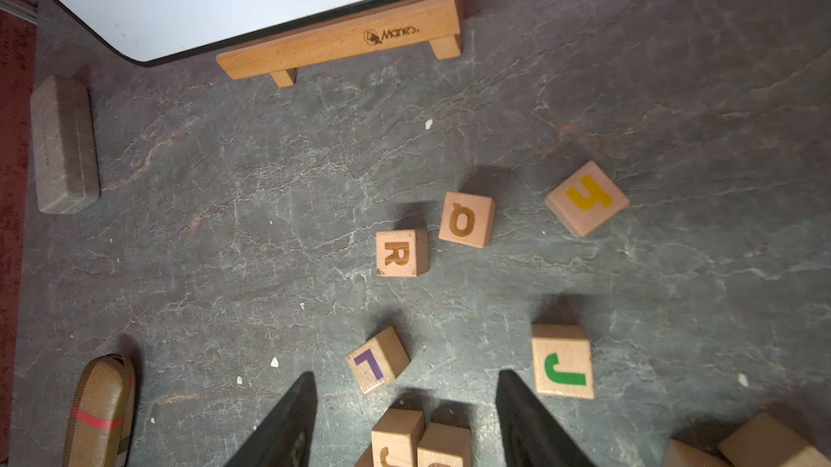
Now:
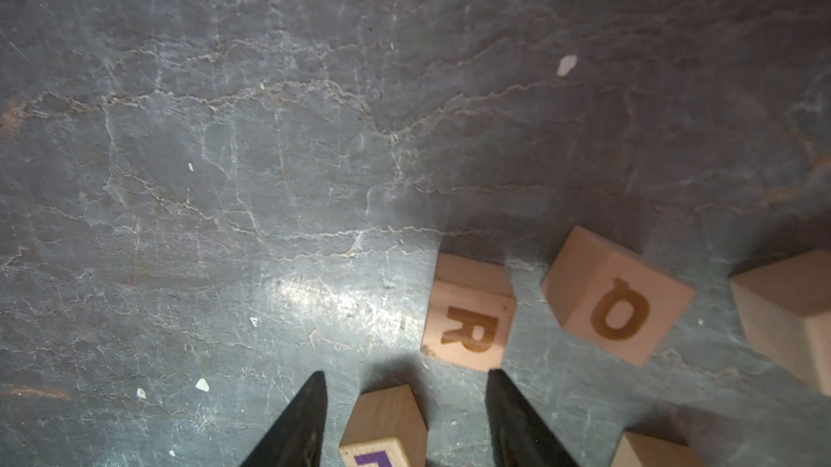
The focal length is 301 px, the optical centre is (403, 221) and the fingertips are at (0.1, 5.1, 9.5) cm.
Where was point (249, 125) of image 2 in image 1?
[297, 193]
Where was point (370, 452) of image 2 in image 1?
[362, 352]
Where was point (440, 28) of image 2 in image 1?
[372, 126]
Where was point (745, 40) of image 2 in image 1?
[499, 90]
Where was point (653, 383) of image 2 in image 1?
[535, 282]
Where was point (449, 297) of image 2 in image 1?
[383, 238]
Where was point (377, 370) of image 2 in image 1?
[373, 321]
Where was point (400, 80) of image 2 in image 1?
[360, 152]
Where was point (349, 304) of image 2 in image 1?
[351, 278]
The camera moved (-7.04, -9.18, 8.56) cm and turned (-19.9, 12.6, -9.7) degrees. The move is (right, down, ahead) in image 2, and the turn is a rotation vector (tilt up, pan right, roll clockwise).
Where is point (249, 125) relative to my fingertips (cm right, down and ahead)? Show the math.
Same point in image 1: (297, 193)
Lens distortion: small
Without the rotation = (297, 193) rotated by (19.9, -12.6, 9.7) degrees = (214, 39)
Disparity in y = 39 - 125 = -86 px
Pixels from centre = 39 - 221 = -182 px
Depth = (focal length × move down - pixels from centre × move ahead) / disparity = (301 × (-9.18) - (-182) × 8.56) / (-86) = (-2763.18 - (-1557.92)) / (-86) = -1205.26 / (-86) = 14.0 cm
Right of the camera ≈ -7.2 cm
Down from the camera ≈ -4.2 cm
Offset = (right, down, depth) - fingertips = (-7.2, -4.2, 14.0) - (0.1, 5.1, 9.5) = (-7.3, -9.3, 4.5) cm
Between the fingers? no
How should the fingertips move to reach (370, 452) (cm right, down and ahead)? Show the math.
Same point in image 1: (362, 352)
Lens distortion: small
Without the rotation = (362, 352) rotated by (19.9, -12.6, 9.7) degrees = (284, 230)
Disparity in y = 230 - 452 = -222 px
Pixels from centre = 230 - 221 = 9 px
Depth = (focal length × move down - pixels from centre × move ahead) / disparity = (301 × (-9.18) - 9 × 8.56) / (-222) = (-2763.18 - 77.04) / (-222) = -2840.22 / (-222) = 12.8 cm
Right of the camera ≈ -1.4 cm
Down from the camera ≈ 9.2 cm
Offset = (right, down, depth) - fingertips = (-1.4, 9.2, 12.8) - (0.1, 5.1, 9.5) = (-1.5, 4.1, 3.3) cm
Between the fingers? no
